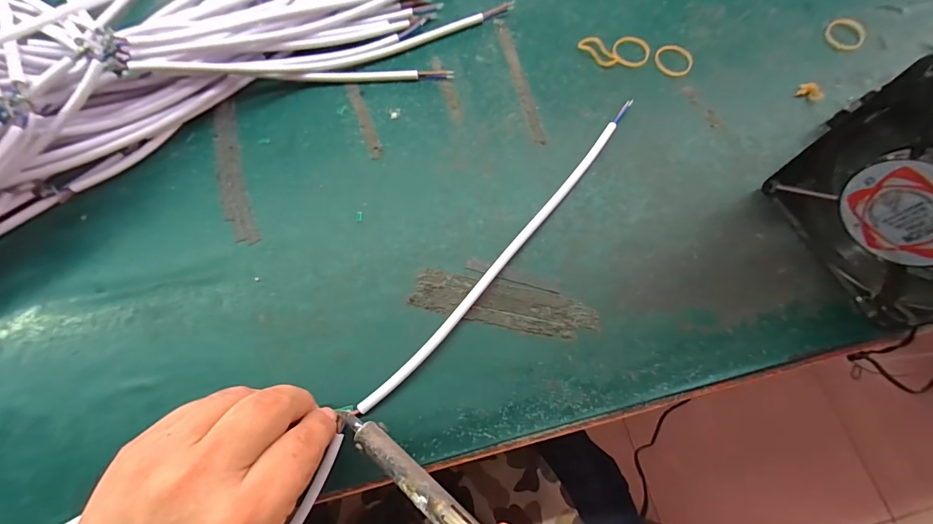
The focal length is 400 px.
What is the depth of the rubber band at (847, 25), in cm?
34.3
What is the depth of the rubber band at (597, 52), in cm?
33.7
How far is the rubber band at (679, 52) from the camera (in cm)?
33.3
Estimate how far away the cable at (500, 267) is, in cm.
27.6
